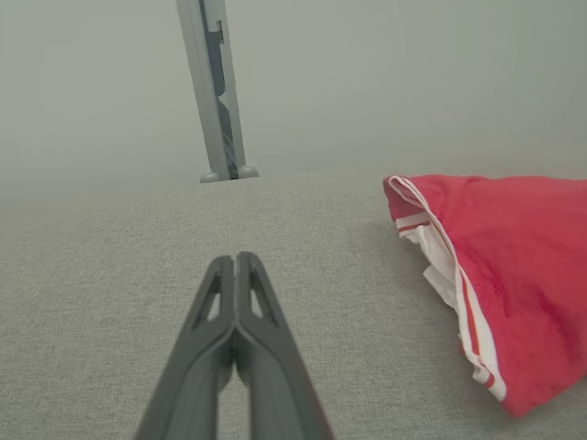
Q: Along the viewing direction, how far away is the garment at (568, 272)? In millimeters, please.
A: I'd say 243 millimeters.
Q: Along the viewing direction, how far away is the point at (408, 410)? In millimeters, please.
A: I'd say 237 millimeters.
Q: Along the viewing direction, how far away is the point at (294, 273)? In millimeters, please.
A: I'd say 329 millimeters.
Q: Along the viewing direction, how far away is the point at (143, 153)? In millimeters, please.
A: I'd say 743 millimeters.
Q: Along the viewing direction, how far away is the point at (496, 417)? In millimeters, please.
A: I'd say 234 millimeters.
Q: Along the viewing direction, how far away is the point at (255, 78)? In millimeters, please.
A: I'd say 710 millimeters.
